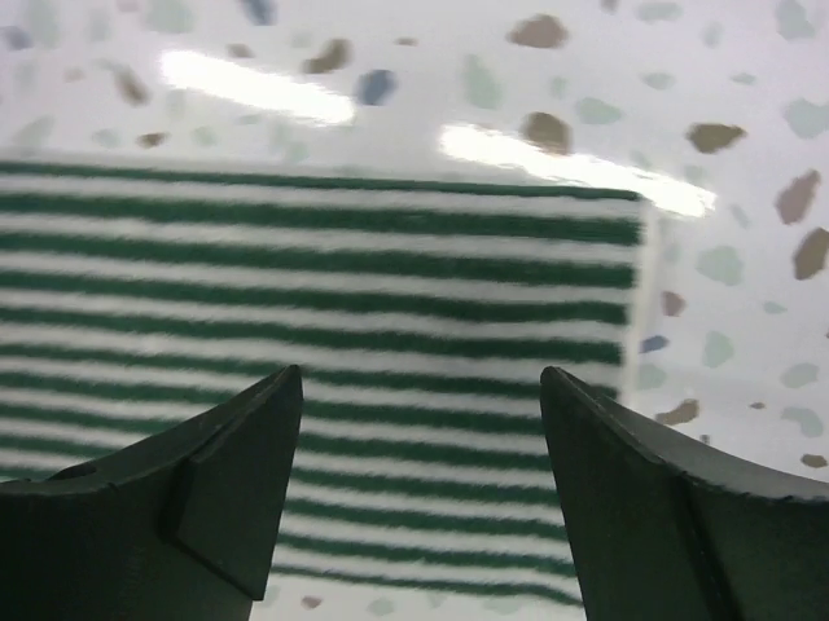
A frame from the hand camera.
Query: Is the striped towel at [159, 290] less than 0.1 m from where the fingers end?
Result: No.
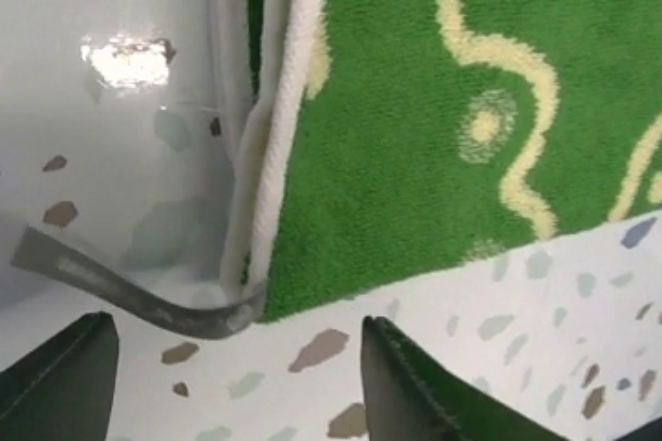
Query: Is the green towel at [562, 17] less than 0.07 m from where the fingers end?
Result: No.
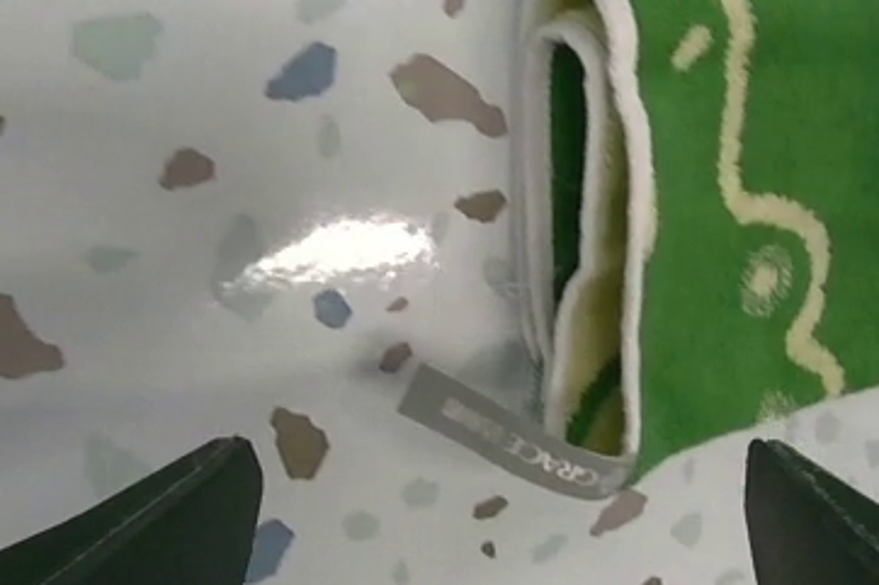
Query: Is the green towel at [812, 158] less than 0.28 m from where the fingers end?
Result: Yes.
